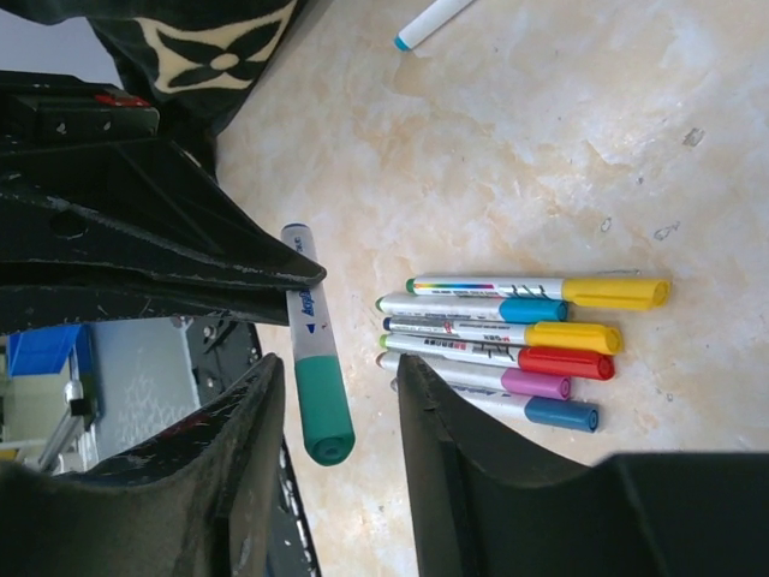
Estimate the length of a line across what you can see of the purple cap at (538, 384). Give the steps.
True size ≈ 3.2 cm
Edge pixels: (501, 379), (570, 389)
Apparent size = √((570 − 501)² + (389 − 379)²) = 70 px
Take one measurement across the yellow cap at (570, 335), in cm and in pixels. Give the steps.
True size ≈ 4.0 cm
Edge pixels: (526, 330), (621, 341)
Apparent size = √((621 − 526)² + (341 − 330)²) = 96 px
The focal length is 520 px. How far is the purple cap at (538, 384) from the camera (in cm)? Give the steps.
Distance = focal length × true size ÷ apparent size = 520 × 3.2 ÷ 70 = 23.8 cm
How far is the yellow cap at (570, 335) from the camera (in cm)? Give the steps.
Distance = focal length × true size ÷ apparent size = 520 × 4.0 ÷ 96 = 21.7 cm
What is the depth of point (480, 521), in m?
0.06
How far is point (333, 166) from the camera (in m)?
0.39
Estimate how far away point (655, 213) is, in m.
0.22
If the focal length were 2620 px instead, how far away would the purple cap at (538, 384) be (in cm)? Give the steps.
Distance = focal length × true size ÷ apparent size = 2620 × 3.2 ÷ 70 = 119.8 cm
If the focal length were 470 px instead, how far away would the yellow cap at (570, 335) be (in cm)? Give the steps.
Distance = focal length × true size ÷ apparent size = 470 × 4.0 ÷ 96 = 19.6 cm
